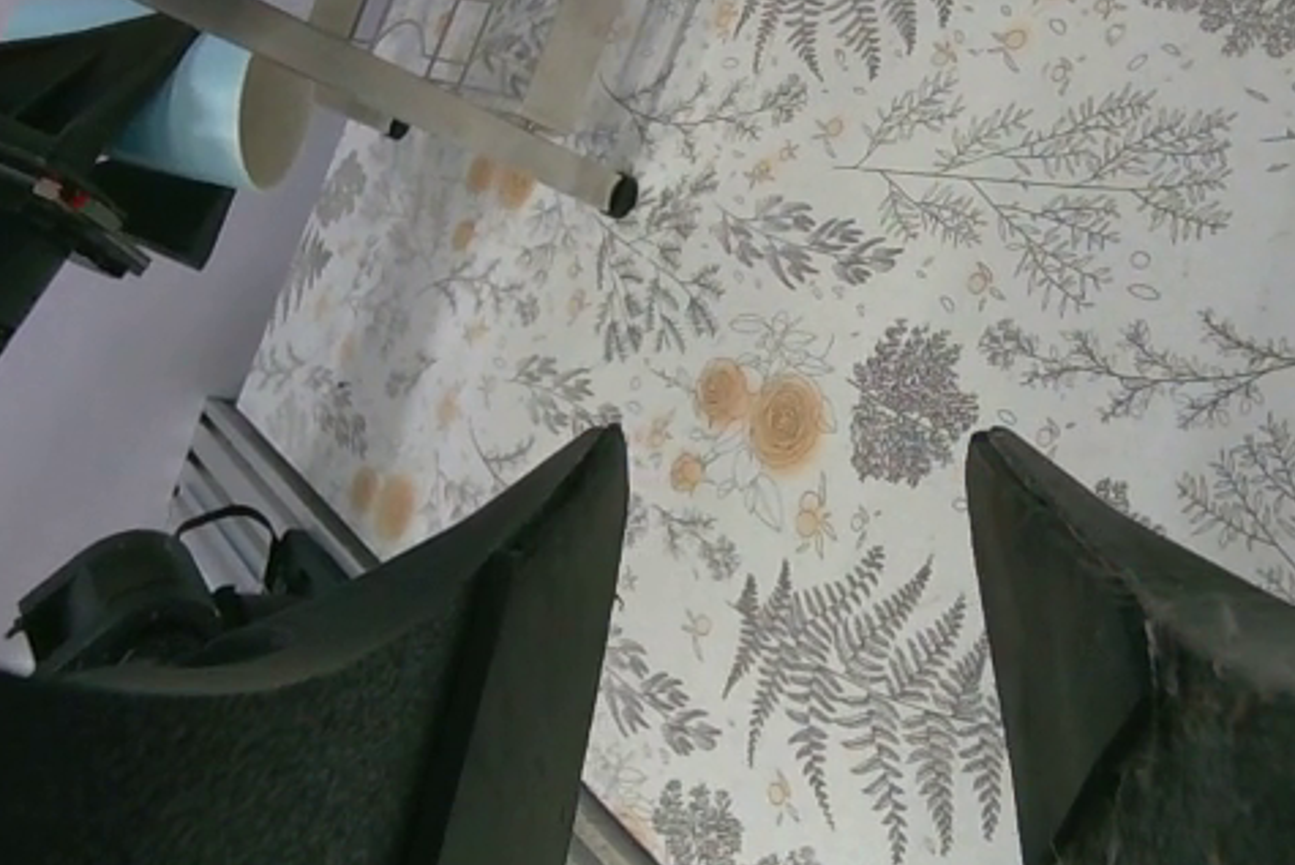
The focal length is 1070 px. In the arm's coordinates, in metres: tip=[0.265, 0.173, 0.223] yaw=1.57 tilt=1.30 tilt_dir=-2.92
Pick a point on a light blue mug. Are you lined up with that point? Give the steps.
Light blue mug: at (222, 129)
Going straight down, the gripper lands at: (1280, 573)
Gap right in the picture ≈ -0.340 m
Gap up in the picture ≈ 0.189 m
Picture right, in the arm's axes = (cos(yaw), sin(yaw)) = (cos(1.57), sin(1.57)) = (0.001, 1.000)
Picture up, in the arm's axes = (-sin(yaw), cos(yaw)) = (-1.000, 0.001)
Move = gap right * picture right + gap up * picture up = -0.340 * (0.001, 1.000) + 0.189 * (-1.000, 0.001) = (-0.189, -0.340) m
New position = tip + move = (0.265, 0.173) + (-0.189, -0.340) = (0.076, -0.167) m
Length of the move = sqrt((-0.189)^2 + (-0.340)^2) = 0.389 m
Lined up (within 0.02 m)? 0.389 >= 0.02, so no
